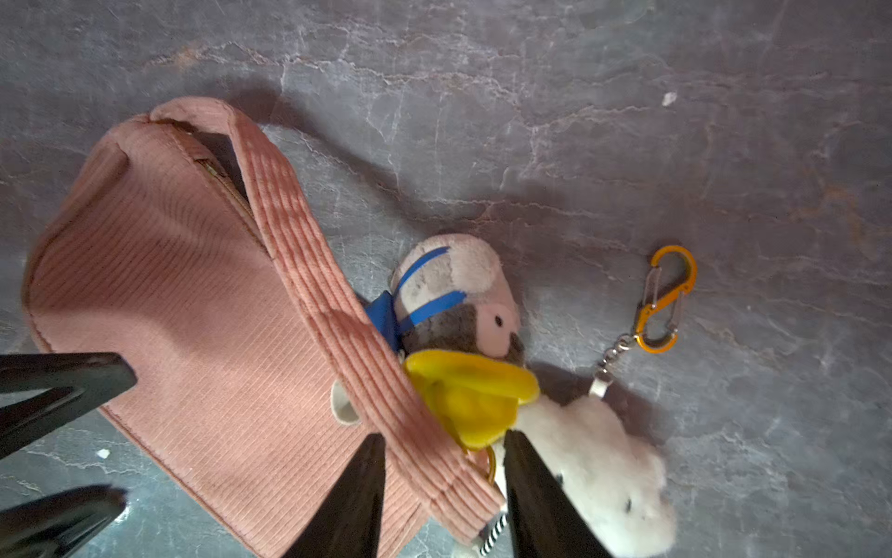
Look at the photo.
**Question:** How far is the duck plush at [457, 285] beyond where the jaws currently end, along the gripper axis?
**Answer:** Close to 4.6 cm.

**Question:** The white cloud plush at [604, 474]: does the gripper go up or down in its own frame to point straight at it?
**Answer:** Move down.

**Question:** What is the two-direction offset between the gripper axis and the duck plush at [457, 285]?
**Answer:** The gripper should go 0.6 cm right and 2.8 cm up.

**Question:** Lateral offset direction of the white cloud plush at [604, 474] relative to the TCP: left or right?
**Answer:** I'd say right.

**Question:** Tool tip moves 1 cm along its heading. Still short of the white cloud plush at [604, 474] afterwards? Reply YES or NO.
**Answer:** YES.

